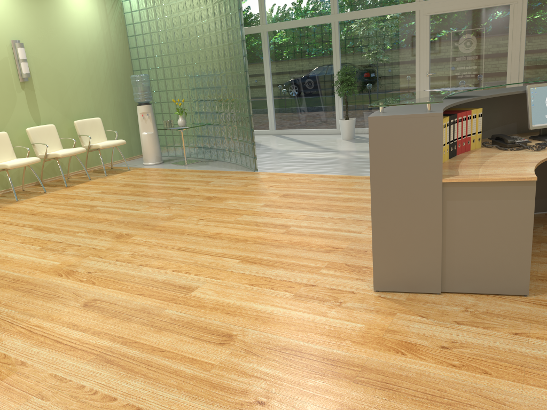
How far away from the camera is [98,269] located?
3.70 m

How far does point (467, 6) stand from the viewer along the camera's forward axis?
26.4ft

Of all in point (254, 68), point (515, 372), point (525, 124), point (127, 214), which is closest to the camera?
point (515, 372)

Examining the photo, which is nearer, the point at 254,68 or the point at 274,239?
the point at 274,239

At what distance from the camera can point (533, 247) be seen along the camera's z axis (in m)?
3.39

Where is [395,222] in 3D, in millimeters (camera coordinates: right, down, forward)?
(715, 102, 2775)

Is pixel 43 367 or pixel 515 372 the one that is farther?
pixel 43 367

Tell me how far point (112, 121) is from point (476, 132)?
22.2 feet

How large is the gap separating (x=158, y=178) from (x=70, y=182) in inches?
57.2

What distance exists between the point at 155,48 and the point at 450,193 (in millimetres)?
6988

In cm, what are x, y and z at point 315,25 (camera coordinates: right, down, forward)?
(85, -360, 952)

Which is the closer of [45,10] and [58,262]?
[58,262]

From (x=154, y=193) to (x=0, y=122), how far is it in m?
2.70

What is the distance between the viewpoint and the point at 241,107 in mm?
6890

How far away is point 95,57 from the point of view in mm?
8077

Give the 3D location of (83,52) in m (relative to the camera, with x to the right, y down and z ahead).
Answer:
(-3.15, -2.53, 7.87)

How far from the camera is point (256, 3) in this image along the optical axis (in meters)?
10.1

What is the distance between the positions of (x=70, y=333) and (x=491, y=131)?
11.0ft

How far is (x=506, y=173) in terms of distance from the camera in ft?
8.65

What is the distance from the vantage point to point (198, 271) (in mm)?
3476

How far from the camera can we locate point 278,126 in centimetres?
1060

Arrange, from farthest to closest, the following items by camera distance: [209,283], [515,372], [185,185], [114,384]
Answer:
[185,185] → [209,283] → [114,384] → [515,372]

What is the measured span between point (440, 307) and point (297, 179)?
3609mm
